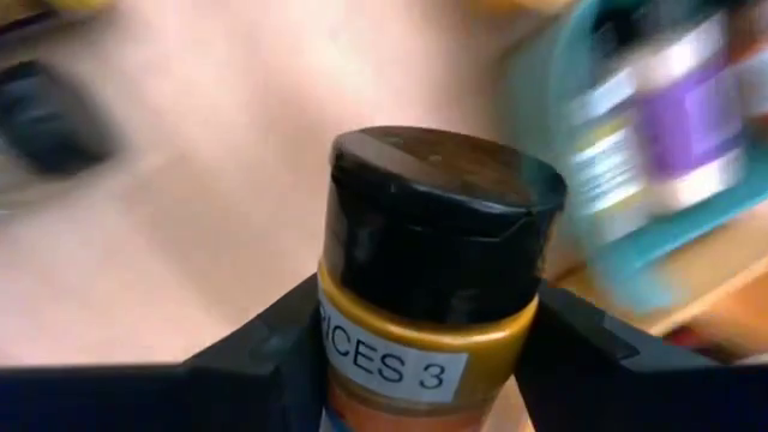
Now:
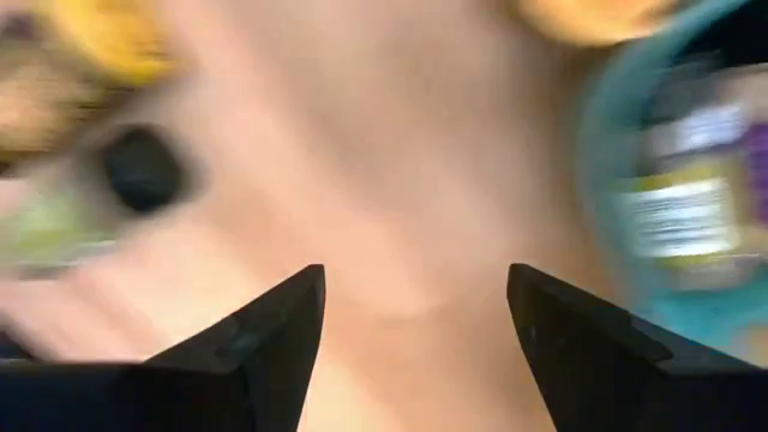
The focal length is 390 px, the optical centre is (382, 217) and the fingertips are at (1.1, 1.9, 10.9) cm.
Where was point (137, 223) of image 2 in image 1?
[49, 185]
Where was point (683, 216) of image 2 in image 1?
[599, 172]
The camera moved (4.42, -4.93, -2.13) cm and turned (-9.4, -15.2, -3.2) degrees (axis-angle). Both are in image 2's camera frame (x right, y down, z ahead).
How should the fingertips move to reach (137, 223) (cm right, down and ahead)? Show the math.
In image 1: (49, 185)
Lens distortion: small
With the camera's turn undone = (49, 185) rotated by (9.4, 15.2, 3.2) degrees = (195, 116)
Shift in y = 116 − 223 = -107 px
Pixels from centre = 116 − 217 = -101 px
Depth = (focal length × move down − pixels from centre × move ahead) / shift = (390 × (-4.93) − (-101) × (-2.13)) / (-107) = (-1922.7 − 215.13) / (-107) = -2137.83 / (-107) = 20.0 cm
Right of the camera = (x − centre x) × depth / focal length = (137 − 382) × 20.0 / 390 = -12.6 cm
Down from the camera = (y − centre y) × depth / focal length = (223 − 217) × 20.0 / 390 = 0.3 cm
Offset = (right, down, depth) − fingertips = (-12.6, 0.3, 20.0) − (1.1, 1.9, 10.9) = (-13.7, -1.6, 9.1) cm
Between the fingers? no
